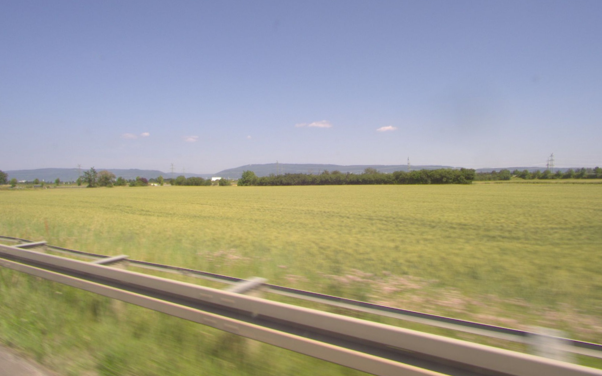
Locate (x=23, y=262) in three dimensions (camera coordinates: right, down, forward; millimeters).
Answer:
(-3472, 894, 4545)

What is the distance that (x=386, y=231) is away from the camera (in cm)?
1739

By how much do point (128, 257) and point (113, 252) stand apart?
518mm

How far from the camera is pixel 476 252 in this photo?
1002cm

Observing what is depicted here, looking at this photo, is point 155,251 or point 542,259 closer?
point 155,251

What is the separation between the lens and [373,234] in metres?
14.9

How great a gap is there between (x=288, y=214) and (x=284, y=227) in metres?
7.42

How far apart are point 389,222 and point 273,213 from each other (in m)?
8.82

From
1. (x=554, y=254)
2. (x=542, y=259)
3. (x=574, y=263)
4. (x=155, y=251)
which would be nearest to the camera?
(x=155, y=251)

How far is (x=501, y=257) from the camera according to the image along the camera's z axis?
9306mm

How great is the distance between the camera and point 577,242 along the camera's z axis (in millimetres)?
13349

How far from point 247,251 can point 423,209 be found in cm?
2192

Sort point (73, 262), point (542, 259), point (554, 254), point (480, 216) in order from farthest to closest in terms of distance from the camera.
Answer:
point (480, 216) → point (554, 254) → point (542, 259) → point (73, 262)

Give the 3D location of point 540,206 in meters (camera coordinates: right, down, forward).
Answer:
(21.62, 1.60, 31.84)

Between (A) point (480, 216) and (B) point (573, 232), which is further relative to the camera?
(A) point (480, 216)

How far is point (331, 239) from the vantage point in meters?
12.3

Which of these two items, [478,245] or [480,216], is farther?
[480,216]

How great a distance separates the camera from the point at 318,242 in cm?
1159

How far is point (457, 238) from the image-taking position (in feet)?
47.0

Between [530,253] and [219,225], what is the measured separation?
13.6 m

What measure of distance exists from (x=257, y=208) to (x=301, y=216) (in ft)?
28.3

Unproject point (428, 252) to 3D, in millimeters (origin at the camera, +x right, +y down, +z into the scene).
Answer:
(3504, 1702, 9761)

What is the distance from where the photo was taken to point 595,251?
11.1m
